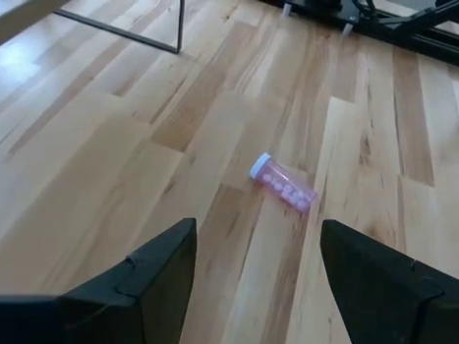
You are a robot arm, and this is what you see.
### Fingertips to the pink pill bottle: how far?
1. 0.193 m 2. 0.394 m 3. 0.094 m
1

